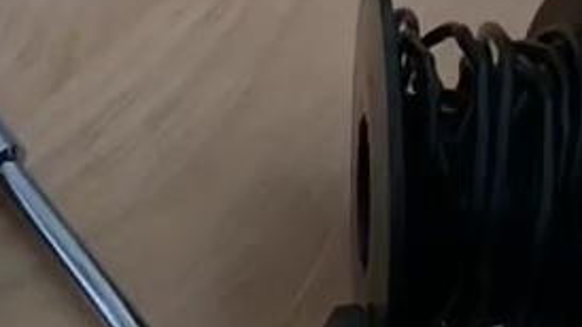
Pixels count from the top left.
Prompt: Which is the far one, the screwdriver near (73,264) or the black spool near (506,185)? Return JSON.
Response: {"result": "screwdriver"}

Prompt: Tell me whether pixel (81,100) is closer to the camera than pixel (500,213). Return JSON.
Response: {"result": false}

Prompt: how far the black spool near (506,185) from the screwdriver near (73,264)
Answer in centimetres. Roughly is fine. Return JSON.
Response: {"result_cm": 8}

Prompt: From the camera, how far is pixel (381,300) (centimetres)? Roughly is fine. Return JSON.
Response: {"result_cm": 9}

Prompt: Which is farther out, pixel (495,158) or pixel (306,52)? Return JSON.
Response: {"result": "pixel (306,52)"}

Prompt: Is pixel (58,145) less than 30 cm from the camera? Return JSON.
Response: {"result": true}

